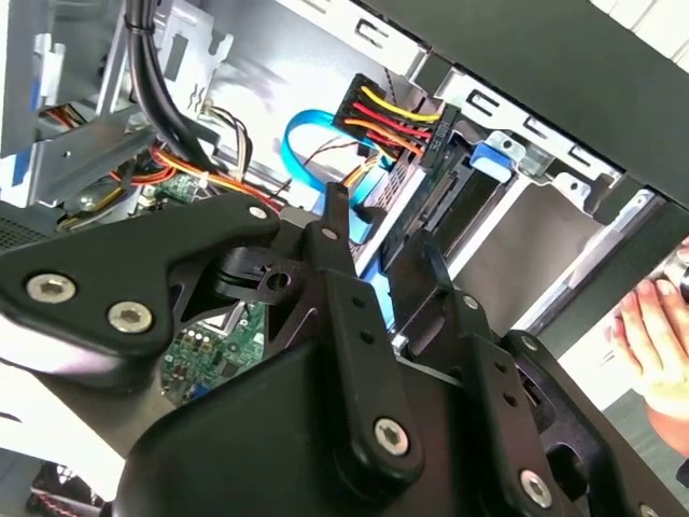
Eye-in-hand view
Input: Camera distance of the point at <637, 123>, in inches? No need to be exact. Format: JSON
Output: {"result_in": 6}
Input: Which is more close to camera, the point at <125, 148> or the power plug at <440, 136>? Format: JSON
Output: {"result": "power plug at <440, 136>"}
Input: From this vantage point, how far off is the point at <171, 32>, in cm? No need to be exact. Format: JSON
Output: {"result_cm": 24}
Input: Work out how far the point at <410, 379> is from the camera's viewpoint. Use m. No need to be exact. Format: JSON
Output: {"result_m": 0.09}
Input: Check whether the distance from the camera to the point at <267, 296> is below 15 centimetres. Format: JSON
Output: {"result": true}
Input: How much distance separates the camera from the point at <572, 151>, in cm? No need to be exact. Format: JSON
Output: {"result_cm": 16}
